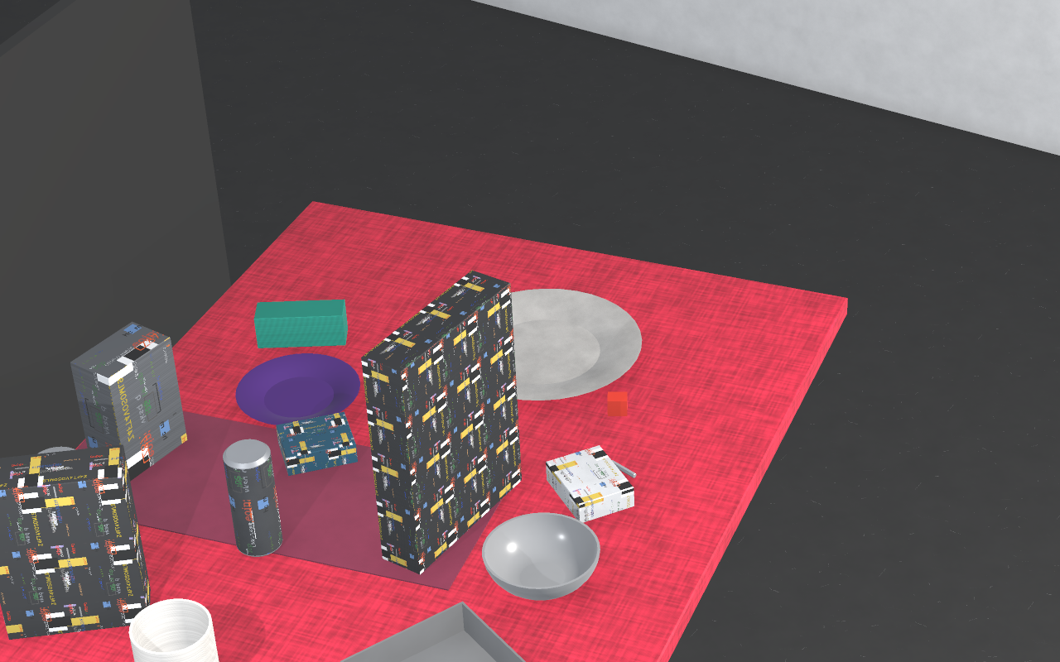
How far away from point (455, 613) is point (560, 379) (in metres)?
0.483

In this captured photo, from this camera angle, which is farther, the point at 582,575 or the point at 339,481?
the point at 339,481

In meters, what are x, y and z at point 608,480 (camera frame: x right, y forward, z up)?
(0.091, 2.436, -0.174)

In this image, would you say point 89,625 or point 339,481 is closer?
point 89,625

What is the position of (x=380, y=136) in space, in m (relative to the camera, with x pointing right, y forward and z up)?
(-0.344, 4.830, 0.447)

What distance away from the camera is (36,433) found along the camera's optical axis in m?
2.799

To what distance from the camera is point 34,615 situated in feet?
7.474

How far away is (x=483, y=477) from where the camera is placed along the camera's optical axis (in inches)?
94.74

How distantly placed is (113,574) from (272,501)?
0.199m

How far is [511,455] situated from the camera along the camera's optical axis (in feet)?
8.027

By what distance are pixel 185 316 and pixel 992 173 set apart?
6.987ft

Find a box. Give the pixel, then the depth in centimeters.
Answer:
[69, 543], 223.0 centimeters

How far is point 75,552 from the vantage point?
7.343ft

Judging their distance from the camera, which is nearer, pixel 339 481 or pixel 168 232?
pixel 339 481

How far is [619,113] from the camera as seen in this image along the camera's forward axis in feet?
15.990

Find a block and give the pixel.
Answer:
[617, 404]

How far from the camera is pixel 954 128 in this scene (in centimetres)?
474.7

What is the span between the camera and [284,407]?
2623 millimetres

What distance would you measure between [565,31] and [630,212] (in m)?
0.900
